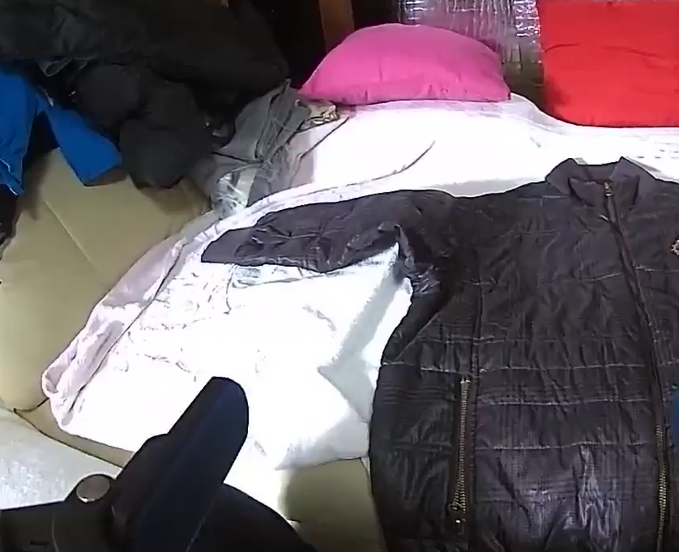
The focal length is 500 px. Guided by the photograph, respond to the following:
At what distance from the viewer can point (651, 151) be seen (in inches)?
29.09

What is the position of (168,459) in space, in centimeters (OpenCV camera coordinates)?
(-3.5, 3.6, 9.0)

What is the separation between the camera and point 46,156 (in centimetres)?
66.1

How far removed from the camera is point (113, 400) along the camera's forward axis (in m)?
0.548

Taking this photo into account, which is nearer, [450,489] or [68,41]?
[450,489]

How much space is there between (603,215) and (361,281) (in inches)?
12.47

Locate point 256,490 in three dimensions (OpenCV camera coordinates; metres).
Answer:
(-0.084, 0.195, 0.425)

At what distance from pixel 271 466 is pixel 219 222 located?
1.615 feet

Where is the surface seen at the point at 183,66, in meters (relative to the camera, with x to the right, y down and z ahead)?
(-0.275, -0.335, 0.749)

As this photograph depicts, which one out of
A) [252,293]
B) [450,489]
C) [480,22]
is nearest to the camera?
[450,489]

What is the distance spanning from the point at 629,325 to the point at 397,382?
8.56 inches

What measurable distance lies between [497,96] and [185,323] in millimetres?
666

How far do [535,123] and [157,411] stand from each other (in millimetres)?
806

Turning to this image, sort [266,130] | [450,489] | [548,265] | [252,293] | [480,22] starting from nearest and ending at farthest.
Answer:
[450,489]
[548,265]
[252,293]
[266,130]
[480,22]

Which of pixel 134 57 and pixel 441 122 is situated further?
pixel 441 122

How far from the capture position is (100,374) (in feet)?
1.903

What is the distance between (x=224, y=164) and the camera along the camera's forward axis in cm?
85.0

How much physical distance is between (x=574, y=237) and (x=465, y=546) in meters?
0.378

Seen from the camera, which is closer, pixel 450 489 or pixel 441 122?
pixel 450 489

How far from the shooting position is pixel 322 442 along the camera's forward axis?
0.420m

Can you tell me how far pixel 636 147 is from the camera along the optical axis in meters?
0.758

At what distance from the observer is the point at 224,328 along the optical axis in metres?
0.585

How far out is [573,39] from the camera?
1013 mm
